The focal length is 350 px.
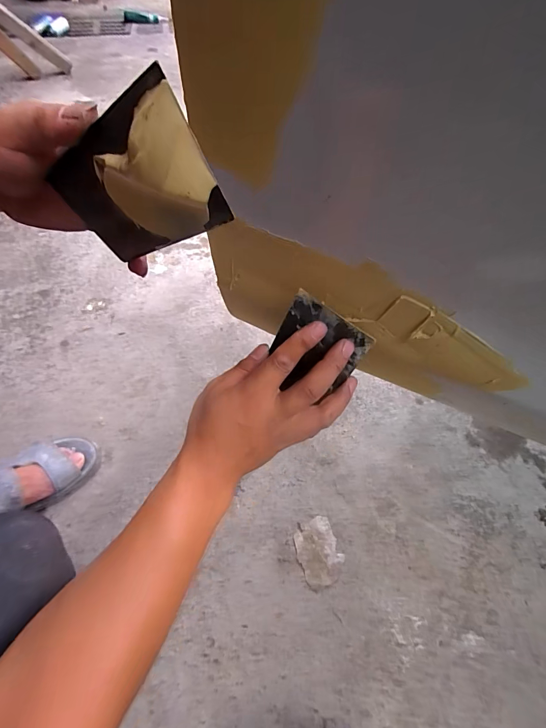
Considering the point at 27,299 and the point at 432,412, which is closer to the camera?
the point at 432,412

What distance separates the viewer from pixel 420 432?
0.696m

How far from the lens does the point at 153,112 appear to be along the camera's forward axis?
165 millimetres

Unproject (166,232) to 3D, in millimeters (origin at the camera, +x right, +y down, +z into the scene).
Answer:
(-70, -86, 232)

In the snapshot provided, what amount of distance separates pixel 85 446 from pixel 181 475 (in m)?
0.450

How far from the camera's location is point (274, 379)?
0.280 meters

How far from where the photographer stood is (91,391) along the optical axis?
2.396ft

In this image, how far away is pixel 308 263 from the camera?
0.903 ft

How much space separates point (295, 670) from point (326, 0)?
2.537 feet

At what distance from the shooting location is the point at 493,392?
0.290 m

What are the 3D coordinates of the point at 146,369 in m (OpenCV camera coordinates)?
(-0.274, 0.013, 0.767)

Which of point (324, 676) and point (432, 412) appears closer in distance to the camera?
point (324, 676)

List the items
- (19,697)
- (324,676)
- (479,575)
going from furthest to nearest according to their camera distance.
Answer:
(479,575) → (324,676) → (19,697)

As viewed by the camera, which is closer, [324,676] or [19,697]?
[19,697]

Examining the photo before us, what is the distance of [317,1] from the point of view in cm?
32.5

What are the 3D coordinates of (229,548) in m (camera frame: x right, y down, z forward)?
(-0.070, 0.296, 0.568)

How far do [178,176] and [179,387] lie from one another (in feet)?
1.949

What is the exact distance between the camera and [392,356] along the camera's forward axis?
0.311 metres

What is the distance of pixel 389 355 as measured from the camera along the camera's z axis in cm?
31.1

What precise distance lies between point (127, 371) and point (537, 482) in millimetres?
834

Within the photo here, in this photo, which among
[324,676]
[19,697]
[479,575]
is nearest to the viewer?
[19,697]

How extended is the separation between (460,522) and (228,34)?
29.53 inches

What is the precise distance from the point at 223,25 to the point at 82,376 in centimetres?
64.7
